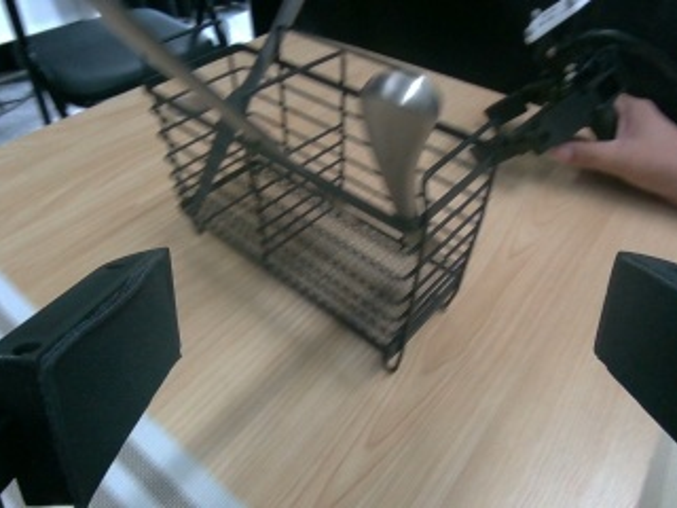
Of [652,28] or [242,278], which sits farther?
[652,28]

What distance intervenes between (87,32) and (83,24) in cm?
7.1

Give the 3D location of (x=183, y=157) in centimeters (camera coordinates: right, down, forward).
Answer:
(-15.2, -9.4, 45.3)

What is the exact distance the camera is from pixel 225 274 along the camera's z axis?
343 mm

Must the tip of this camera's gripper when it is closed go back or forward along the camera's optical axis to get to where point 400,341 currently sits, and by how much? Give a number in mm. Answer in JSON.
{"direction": "forward", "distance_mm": 160}

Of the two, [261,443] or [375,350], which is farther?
[375,350]

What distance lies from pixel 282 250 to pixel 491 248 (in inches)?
6.43

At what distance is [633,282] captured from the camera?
80mm

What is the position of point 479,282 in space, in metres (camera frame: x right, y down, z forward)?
(0.103, 0.021, 0.333)

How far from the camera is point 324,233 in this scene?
36.9cm

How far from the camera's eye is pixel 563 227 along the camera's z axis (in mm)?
372

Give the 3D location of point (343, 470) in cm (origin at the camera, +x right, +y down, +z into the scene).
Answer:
(0.3, 11.5, 24.2)

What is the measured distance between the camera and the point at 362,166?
412mm

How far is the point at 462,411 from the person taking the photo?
26.4 cm

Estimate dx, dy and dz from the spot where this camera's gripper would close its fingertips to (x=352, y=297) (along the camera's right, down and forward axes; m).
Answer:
(-0.001, 0.023, 0.210)

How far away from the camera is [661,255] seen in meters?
0.35

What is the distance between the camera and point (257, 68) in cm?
30.3

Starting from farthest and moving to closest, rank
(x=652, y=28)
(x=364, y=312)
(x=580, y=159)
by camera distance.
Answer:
1. (x=652, y=28)
2. (x=580, y=159)
3. (x=364, y=312)

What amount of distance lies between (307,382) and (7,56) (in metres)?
2.33

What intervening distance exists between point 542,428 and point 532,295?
0.10 meters

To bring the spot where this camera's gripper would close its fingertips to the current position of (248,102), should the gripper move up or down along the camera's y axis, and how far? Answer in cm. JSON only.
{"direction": "up", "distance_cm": 11.2}

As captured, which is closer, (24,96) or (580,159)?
(580,159)

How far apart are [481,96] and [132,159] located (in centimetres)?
39.5

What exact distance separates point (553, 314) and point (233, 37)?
242.3 cm

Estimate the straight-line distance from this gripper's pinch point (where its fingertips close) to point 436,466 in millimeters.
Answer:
171

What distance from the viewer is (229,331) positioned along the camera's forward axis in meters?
0.31

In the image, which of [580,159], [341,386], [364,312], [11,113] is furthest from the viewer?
[11,113]
